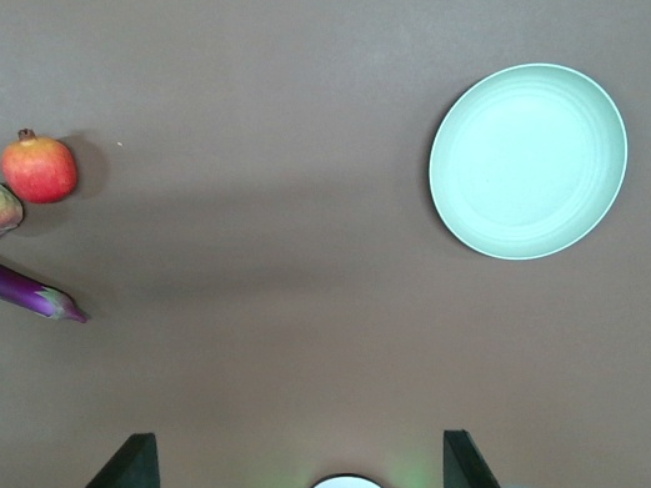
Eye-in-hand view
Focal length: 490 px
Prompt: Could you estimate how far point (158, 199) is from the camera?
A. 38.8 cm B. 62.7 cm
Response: B.

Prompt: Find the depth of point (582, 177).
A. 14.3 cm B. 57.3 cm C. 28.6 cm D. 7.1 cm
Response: B.

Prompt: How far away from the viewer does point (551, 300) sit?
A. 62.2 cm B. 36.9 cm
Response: A.

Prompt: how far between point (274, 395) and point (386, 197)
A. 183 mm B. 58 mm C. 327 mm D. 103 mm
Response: C.

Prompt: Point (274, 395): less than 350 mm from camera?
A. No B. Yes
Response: A.

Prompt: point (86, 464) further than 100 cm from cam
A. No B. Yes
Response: A.

